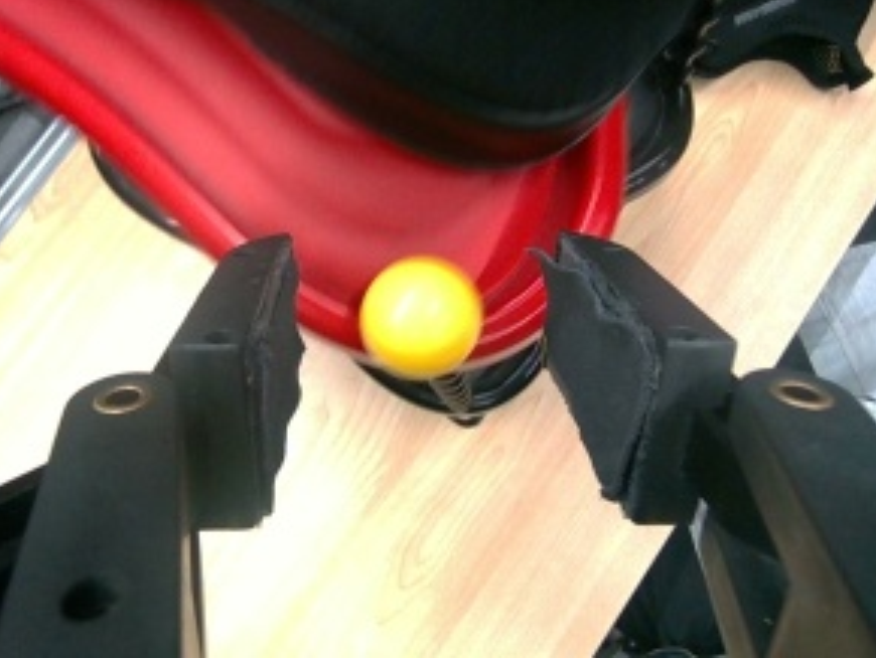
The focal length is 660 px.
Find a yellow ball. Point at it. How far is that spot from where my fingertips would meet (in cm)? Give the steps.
Where the fingertips would meet: at (406, 267), depth ≈ 10.8 cm
Yellow ball: at (421, 315), depth ≈ 15.9 cm
Ahead = object depth - fingertip depth = 15.9 - 10.8 = 5.1 cm
Right of the fingertips ≈ 0.6 cm
Down from the fingertips ≈ 0.9 cm
Straight-line distance = √(ahead² + right² + down²) = √(5.1² + 0.6² + 0.9²) = 5.2 cm
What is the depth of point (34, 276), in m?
0.60
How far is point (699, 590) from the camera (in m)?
0.51
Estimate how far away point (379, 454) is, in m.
0.50
